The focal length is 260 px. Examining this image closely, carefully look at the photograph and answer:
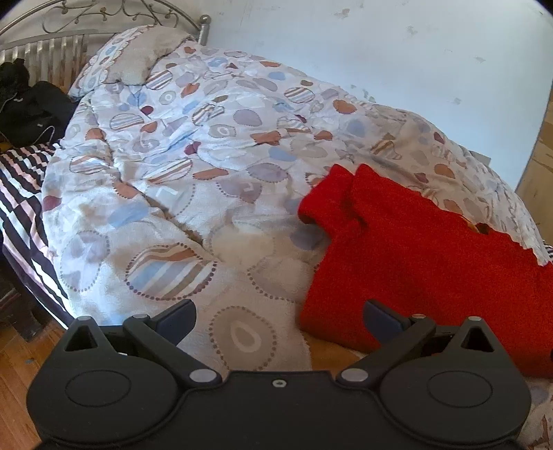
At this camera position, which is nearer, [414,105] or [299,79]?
[299,79]

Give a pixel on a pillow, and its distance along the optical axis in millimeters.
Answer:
(144, 55), 546 millimeters

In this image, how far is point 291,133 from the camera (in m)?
0.486

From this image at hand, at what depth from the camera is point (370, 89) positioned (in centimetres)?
124.8

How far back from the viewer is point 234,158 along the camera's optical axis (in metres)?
0.368

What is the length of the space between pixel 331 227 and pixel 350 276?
55 millimetres

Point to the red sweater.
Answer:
[414, 263]

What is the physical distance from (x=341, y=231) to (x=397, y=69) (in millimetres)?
1442

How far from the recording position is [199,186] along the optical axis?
284 millimetres

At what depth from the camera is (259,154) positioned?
0.388 meters

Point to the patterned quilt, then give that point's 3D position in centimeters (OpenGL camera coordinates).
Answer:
(179,166), at (-15.1, 10.9, -35.9)

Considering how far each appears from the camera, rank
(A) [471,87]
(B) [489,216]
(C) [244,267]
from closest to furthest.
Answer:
(C) [244,267]
(B) [489,216]
(A) [471,87]

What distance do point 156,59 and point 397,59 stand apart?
1248mm

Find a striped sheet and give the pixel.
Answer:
[20,194]

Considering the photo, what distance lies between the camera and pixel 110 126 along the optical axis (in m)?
0.478

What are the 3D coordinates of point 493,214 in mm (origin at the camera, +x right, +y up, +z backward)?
(508, 60, -459)

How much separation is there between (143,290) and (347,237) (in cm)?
17.5

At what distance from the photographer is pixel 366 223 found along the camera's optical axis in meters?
0.237

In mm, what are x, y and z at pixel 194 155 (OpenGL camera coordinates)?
(-136, 134, -384)

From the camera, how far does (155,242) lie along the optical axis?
228 millimetres

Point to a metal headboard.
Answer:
(105, 16)
